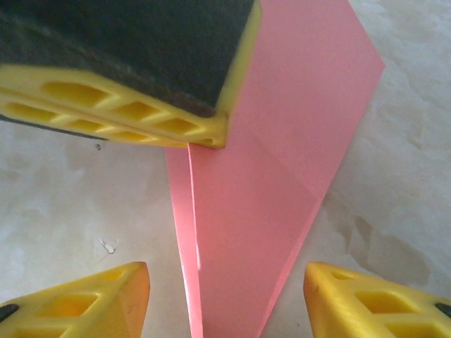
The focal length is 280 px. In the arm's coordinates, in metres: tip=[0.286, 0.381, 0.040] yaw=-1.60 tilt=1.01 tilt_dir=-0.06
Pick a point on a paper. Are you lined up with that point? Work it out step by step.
Paper: pixel (256, 193)
Spot straight below the gripper: (226, 280)
Error right in the image ~ 0.011 m
Error up in the image ~ 0.031 m
Image right, in the arm's axes = (cos(yaw), sin(yaw)) = (cos(-1.60), sin(-1.60)) = (-0.029, -1.000)
Image up, in the arm's axes = (-sin(yaw), cos(yaw)) = (1.000, -0.029)
Move = error right * image right + error up * image up = 0.011 * (-0.029, -1.000) + 0.031 * (1.000, -0.029) = (0.031, -0.012) m
Goal = tip + move = (0.286, 0.381) + (0.031, -0.012) = (0.317, 0.369) m
Distance to move = sqrt(0.031**2 + (-0.012)**2) = 0.033 m
Lined up (within 0.02 m)? 0.033 >= 0.02, so no
